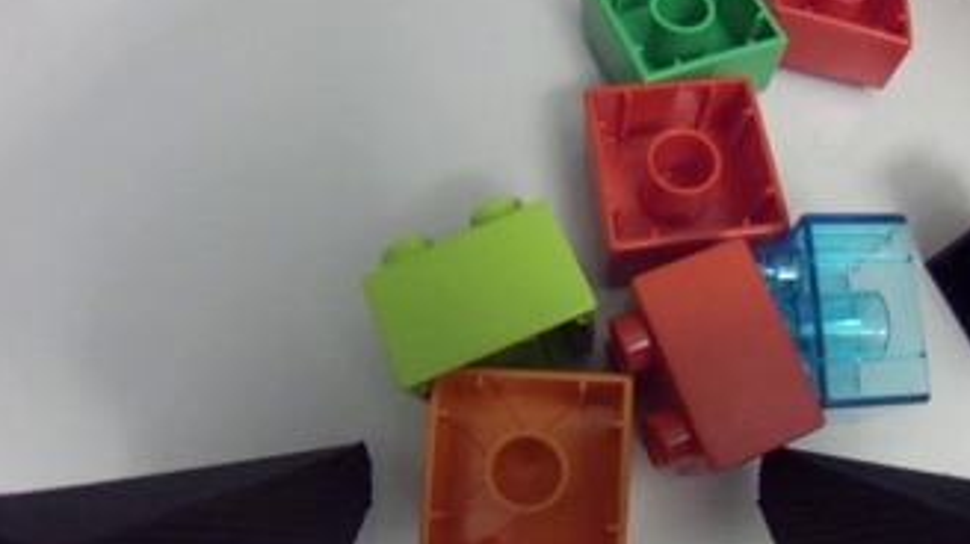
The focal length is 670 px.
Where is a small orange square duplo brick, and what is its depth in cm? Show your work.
Position in the image: (524, 459)
Edges: (427, 465), (625, 476)
Size in the image = sqrt((625 - 427)^2 + (476 - 465)^2) = 198 px
Real size: about 3.0 cm
Depth = focal length * real size / size in the image = 670 * 3.0 / 198 = 10.2 cm
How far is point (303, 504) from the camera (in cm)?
8.0
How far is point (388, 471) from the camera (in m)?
0.12
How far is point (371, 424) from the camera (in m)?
0.12
